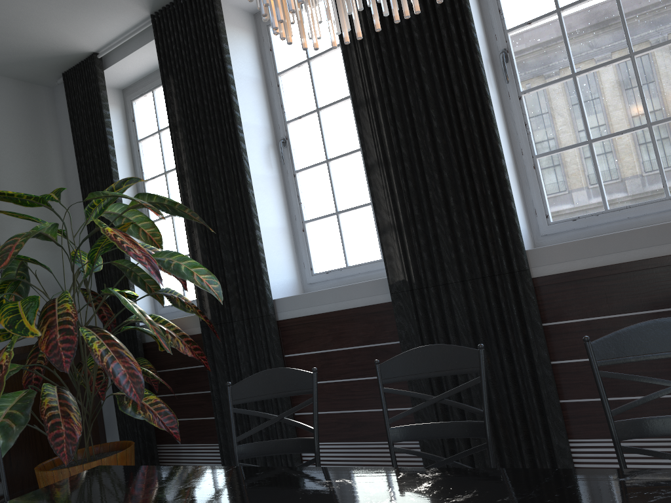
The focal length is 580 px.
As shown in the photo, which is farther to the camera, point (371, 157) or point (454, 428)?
point (371, 157)

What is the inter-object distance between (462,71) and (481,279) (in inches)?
39.2

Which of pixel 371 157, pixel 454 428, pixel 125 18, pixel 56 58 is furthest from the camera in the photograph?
pixel 56 58

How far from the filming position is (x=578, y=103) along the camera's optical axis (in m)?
2.87

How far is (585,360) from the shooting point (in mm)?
2557

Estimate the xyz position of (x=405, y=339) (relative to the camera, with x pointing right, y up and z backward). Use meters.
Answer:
(0.36, -0.57, -2.98)

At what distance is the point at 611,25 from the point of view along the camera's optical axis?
2.81m

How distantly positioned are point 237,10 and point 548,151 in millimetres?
2277

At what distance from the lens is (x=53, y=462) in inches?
137

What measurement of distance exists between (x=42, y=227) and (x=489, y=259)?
2.19 metres

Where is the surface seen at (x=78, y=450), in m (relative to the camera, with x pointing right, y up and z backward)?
(-1.60, -1.38, -3.61)

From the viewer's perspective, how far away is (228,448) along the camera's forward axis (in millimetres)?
3688

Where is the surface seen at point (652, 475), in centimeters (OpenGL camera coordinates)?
(64, -50, -118)

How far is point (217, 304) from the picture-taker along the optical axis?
372cm

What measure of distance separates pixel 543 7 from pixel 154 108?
10.1ft

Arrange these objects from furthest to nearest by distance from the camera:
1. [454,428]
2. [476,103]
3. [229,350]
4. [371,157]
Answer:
[229,350], [371,157], [476,103], [454,428]

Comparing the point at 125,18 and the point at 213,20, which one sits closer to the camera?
the point at 213,20

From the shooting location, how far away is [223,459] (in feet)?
12.1

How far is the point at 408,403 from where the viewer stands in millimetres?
3047

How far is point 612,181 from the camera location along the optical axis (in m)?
2.81

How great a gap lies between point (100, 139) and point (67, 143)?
57 cm

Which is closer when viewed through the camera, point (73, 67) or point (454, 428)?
point (454, 428)

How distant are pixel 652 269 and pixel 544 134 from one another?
2.98ft
